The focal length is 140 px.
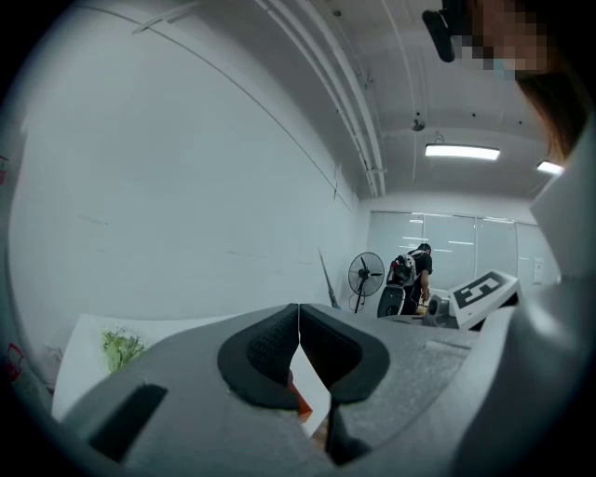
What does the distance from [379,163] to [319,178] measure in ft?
3.712

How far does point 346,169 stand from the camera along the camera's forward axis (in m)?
2.306

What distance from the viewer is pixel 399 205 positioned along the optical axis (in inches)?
100.45

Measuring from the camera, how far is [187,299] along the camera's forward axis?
588mm

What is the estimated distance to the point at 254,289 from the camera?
951 millimetres

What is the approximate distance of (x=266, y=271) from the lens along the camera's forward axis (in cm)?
103.5

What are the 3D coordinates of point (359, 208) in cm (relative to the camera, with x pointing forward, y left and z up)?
(297.9, -137.2, 63.7)

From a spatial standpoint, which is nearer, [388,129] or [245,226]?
[245,226]

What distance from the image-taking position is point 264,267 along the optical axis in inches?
39.95

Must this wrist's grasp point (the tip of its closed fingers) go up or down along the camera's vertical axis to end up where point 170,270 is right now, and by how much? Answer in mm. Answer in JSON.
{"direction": "down", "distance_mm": 110}

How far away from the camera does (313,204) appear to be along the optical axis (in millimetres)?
1487

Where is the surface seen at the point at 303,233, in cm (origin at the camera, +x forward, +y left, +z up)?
(138.2, -4.3, 3.1)

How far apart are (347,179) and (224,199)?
2.260 metres

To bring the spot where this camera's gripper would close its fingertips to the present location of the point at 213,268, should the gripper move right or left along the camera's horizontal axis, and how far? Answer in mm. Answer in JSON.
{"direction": "left", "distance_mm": 486}

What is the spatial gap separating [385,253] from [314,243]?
6.160ft

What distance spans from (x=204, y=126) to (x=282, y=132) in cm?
66.1

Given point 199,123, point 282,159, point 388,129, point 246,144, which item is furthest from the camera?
point 388,129

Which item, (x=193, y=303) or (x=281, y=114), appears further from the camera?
(x=281, y=114)

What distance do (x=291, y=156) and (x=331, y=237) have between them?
46.89 inches

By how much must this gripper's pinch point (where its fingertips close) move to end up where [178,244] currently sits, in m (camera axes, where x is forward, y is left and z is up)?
(0.442, 0.584, 0.015)

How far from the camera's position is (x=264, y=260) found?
1.009 meters

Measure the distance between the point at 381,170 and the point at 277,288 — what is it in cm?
226.4

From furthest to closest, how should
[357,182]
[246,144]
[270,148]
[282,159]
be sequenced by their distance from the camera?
[357,182]
[282,159]
[270,148]
[246,144]

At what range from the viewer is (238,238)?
83.3cm

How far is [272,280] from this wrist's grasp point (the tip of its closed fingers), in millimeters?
1051

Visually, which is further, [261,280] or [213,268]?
[261,280]

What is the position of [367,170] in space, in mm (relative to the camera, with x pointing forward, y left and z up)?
(2053, -1124, 1077)
